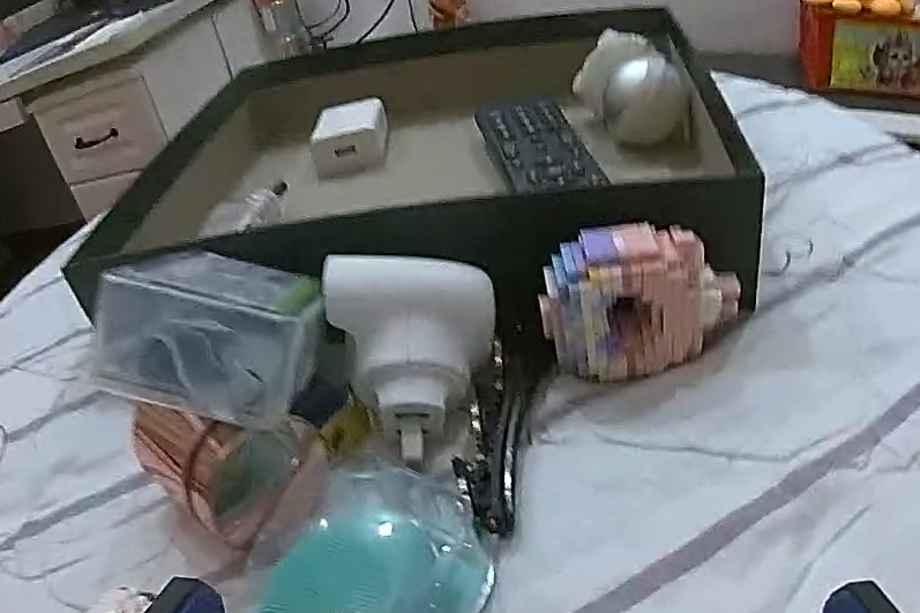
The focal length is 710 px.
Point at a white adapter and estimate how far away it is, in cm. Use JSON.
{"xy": [348, 139], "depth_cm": 37.6}
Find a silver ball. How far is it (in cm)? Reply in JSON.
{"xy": [638, 101], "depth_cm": 33.3}
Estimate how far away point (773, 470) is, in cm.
20.0
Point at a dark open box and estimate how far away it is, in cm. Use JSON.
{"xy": [648, 214], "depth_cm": 23.2}
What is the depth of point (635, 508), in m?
0.198
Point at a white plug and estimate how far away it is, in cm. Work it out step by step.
Location: (405, 335)
Endpoints: (409, 258), (409, 463)
Span in the image = 463 - 258 = 205 px
True span: about 6.5 cm
Distance from the camera = focal length * true span / span in the image = 710 * 6.5 / 205 = 22.5 cm
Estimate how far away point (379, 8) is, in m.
1.370
